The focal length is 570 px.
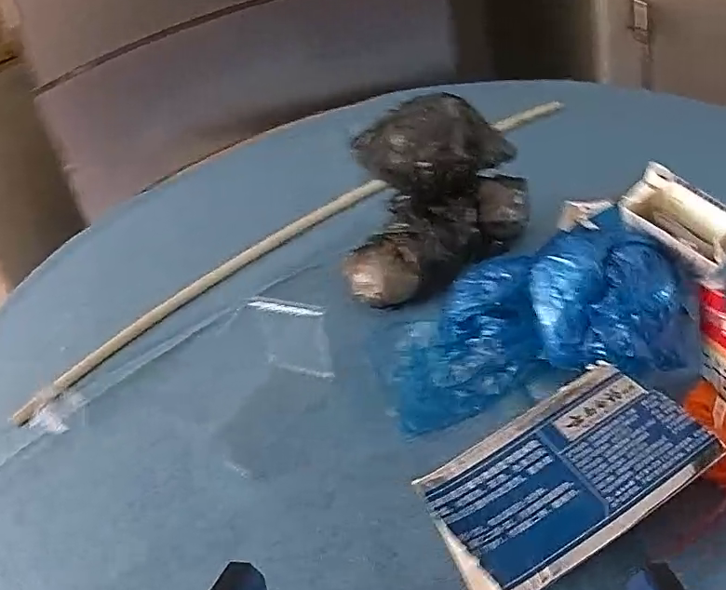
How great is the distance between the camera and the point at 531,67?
1112 mm

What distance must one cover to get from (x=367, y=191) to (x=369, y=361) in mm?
202

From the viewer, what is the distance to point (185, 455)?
0.859 feet

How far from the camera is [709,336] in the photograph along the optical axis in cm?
17.8

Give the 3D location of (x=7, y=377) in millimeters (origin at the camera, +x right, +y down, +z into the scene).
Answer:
(-279, 47, 381)

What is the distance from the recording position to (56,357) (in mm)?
377

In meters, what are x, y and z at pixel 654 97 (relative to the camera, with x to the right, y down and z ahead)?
(0.318, -0.243, 0.568)

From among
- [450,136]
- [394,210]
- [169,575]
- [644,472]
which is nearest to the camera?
[644,472]

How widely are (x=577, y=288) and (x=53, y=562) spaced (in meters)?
0.267

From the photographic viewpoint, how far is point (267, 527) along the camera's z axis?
21.6cm

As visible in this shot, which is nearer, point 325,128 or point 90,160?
point 325,128

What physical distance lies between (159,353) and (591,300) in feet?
0.834

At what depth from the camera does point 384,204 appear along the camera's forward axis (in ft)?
1.412

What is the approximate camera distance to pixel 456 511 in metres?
0.163

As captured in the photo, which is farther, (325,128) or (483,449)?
(325,128)

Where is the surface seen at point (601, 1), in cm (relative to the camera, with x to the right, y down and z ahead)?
(33.0, -46.3, 72.8)

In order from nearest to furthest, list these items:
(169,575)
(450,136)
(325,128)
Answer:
(169,575), (450,136), (325,128)

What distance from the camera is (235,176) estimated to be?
0.576 metres

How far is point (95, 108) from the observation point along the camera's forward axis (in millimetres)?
705

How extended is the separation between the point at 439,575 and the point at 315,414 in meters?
0.104

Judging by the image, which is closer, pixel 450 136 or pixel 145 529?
pixel 145 529

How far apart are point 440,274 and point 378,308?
39 mm

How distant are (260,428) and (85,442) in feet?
0.375
